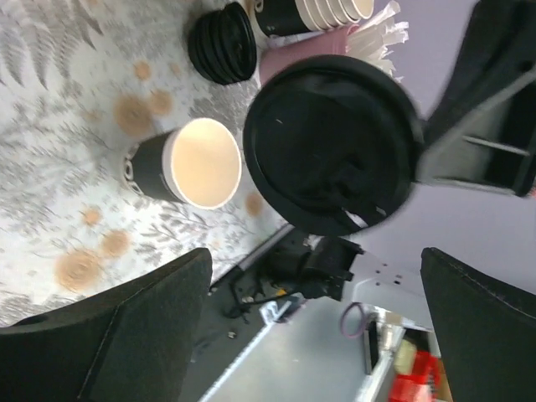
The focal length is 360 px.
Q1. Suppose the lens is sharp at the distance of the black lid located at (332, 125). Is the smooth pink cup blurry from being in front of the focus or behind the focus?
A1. behind the focus

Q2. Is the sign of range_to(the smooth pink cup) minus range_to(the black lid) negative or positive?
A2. positive

